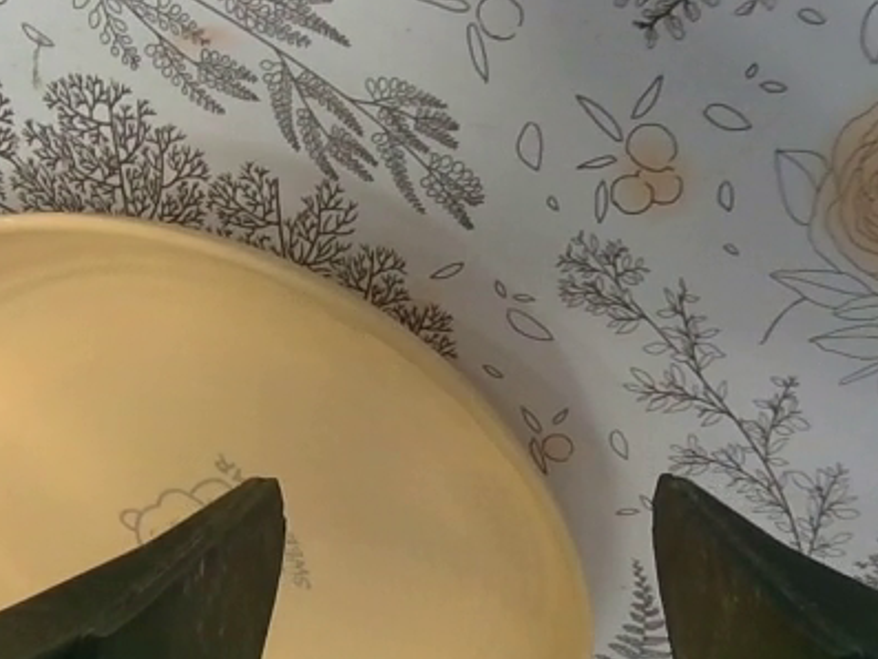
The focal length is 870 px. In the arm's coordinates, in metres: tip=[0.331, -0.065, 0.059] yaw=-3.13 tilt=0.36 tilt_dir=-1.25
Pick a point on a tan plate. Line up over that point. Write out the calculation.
Tan plate: pixel (16, 394)
Where the gripper would land: (478, 413)
Gap right in the image ≈ -0.115 m
Gap up in the image ≈ -0.019 m (measured parallel to the ground, though from here the point appears above the landing spot)
Image right, in the arm's axes = (cos(yaw), sin(yaw)) = (cos(-3.13), sin(-3.13)) = (-1.000, -0.012)
Image up, in the arm's axes = (-sin(yaw), cos(yaw)) = (0.012, -1.000)
Move = gap right × image right + gap up × image up = -0.115 × (-1.000, -0.012) + (-0.019) × (0.012, -1.000) = (0.115, 0.020) m
Target = tip + move = (0.331, -0.065) + (0.115, 0.020) = (0.446, -0.045) m
Length of the move = √(0.115² + 0.020²) = 0.117 m
Lined up before moving (within 0.02 m)? 0.117 ≥ 0.02, so no
